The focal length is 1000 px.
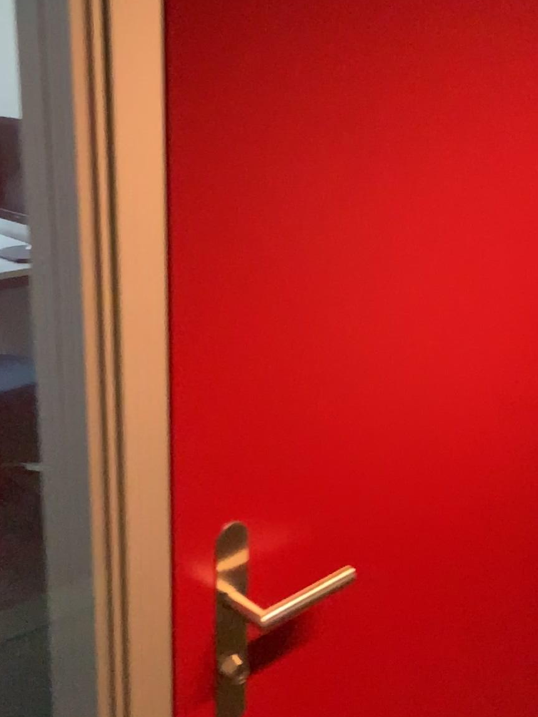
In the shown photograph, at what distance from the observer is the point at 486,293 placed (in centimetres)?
118

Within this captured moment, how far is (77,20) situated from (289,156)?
0.81 ft

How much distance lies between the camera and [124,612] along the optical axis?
922 mm

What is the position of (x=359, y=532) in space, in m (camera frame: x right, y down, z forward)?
(0.10, 0.19, 1.13)

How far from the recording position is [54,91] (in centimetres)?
77

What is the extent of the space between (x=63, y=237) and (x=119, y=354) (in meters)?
0.11

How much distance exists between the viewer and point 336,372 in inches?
40.5

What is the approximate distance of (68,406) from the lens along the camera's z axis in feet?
2.75

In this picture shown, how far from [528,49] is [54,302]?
0.62m

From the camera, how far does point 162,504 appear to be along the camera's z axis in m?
0.91

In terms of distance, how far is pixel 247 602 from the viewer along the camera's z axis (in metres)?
1.02

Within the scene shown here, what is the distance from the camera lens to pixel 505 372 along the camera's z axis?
1252mm

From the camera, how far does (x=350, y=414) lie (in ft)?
3.49

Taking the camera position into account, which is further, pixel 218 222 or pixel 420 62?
pixel 420 62

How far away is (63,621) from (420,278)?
0.51 metres

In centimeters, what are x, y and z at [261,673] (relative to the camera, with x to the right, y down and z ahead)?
(-1, 34, 107)

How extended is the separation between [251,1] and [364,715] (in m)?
0.84

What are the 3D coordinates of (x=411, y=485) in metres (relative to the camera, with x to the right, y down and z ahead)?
(0.17, 0.15, 1.17)

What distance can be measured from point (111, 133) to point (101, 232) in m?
0.08
